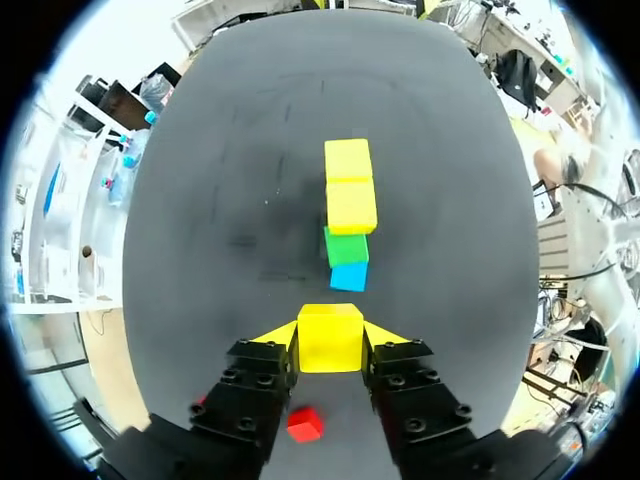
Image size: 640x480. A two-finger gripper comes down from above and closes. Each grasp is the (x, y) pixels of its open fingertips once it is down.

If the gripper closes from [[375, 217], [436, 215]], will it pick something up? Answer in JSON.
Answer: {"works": false, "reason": "finger_hits_object"}

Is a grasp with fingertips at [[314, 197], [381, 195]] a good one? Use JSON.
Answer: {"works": true}

